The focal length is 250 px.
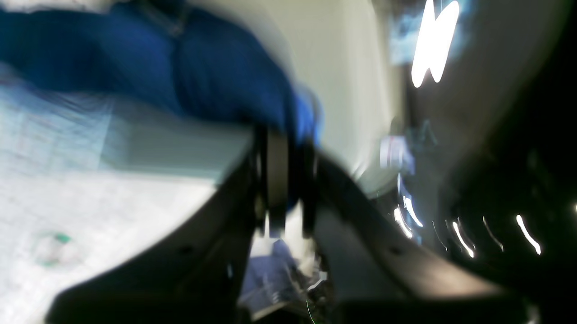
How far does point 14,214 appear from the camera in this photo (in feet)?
1.12

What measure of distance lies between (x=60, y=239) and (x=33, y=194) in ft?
0.27

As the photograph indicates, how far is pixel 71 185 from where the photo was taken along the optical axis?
1.328 feet

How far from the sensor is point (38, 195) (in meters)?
0.36

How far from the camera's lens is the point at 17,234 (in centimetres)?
34.2

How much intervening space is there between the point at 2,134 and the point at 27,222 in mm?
128

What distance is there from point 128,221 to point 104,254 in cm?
6.6

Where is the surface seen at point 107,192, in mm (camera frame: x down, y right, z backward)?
(56, -332, -449)

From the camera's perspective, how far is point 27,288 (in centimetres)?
34.7

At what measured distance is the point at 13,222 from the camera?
33.9 centimetres

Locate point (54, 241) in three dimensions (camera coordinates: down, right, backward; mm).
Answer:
(124, -366, -380)

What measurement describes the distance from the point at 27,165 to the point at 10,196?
0.05 meters

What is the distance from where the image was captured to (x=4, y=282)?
327 mm

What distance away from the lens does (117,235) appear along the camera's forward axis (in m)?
0.47

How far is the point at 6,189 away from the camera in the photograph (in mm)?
334

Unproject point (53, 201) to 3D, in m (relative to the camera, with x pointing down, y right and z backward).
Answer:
(0.062, -0.369, -0.383)
